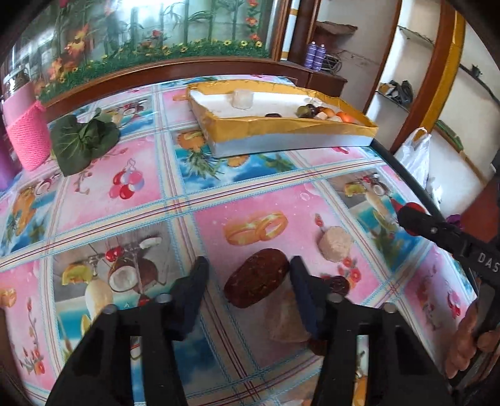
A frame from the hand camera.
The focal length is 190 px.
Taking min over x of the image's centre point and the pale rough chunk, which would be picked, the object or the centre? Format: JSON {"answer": "the centre"}
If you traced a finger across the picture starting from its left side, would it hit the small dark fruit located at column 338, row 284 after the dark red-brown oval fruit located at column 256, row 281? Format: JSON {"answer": "yes"}
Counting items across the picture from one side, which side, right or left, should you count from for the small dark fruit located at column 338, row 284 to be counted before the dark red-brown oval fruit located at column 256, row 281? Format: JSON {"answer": "right"}
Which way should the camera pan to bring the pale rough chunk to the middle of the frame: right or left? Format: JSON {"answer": "right"}
